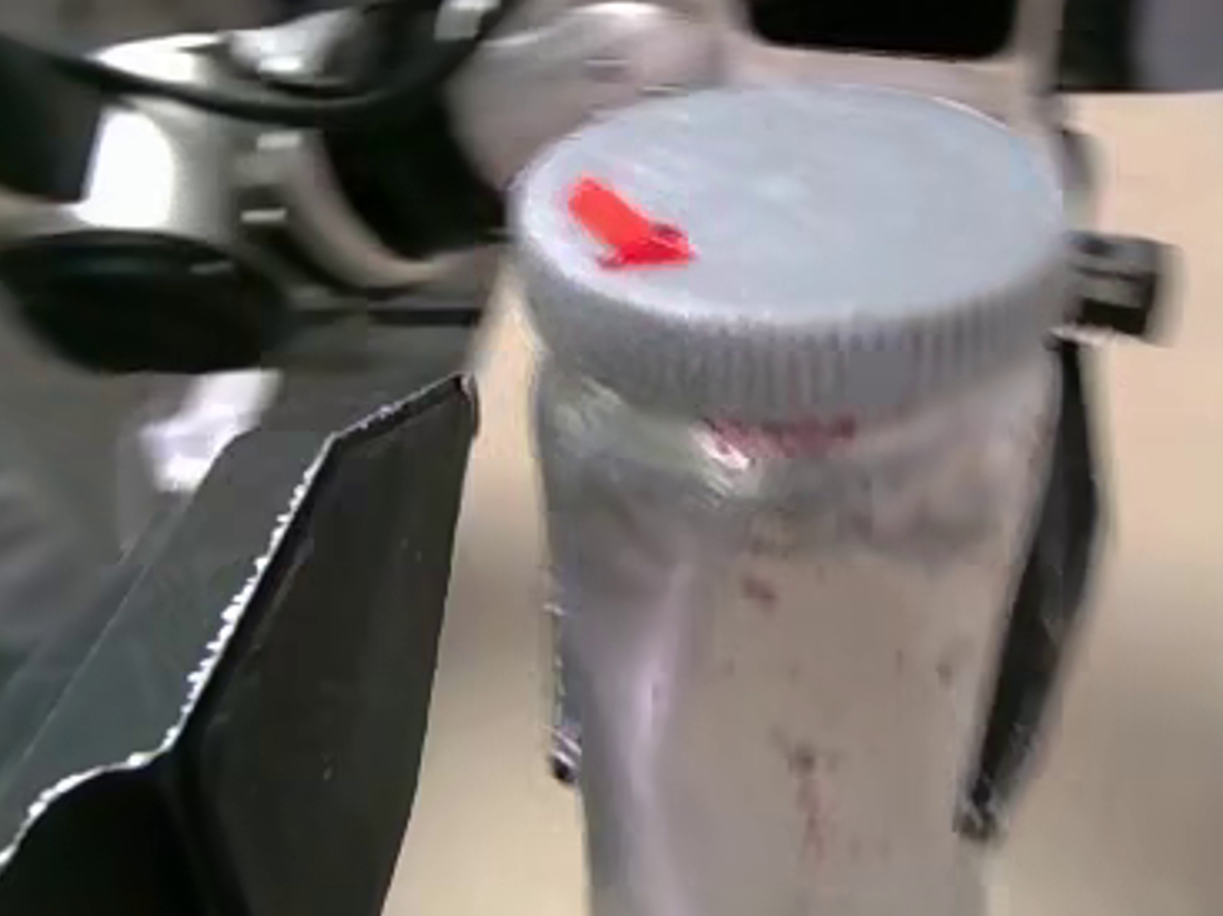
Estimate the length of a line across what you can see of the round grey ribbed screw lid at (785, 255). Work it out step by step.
Physical span ≈ 4.3 cm
Opposite edges: (519, 255), (1067, 255)
Apparent span = 1067 - 519 = 548 px
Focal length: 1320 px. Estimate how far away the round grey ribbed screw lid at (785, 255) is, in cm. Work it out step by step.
Distance from the camera = focal length × physical span / apparent span = 1320 × 4.3 / 548 = 10.4 cm
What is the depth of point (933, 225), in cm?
10.4
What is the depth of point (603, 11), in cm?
25.5
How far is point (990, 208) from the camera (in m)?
0.11
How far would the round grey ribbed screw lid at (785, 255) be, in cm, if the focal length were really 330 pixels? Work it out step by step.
Distance from the camera = focal length × physical span / apparent span = 330 × 4.3 / 548 = 2.6 cm
